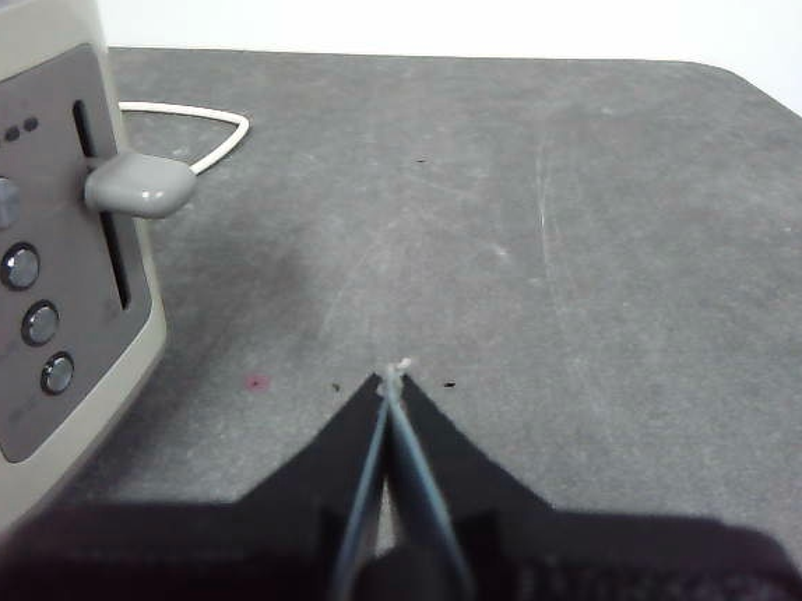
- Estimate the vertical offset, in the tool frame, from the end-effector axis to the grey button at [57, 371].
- The gripper's vertical error to the grey button at [57, 371], expressed in its own frame, is 3.4 centimetres down.
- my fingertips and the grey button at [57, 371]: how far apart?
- The grey button at [57, 371] sits 13.1 centimetres from the gripper's fingertips.
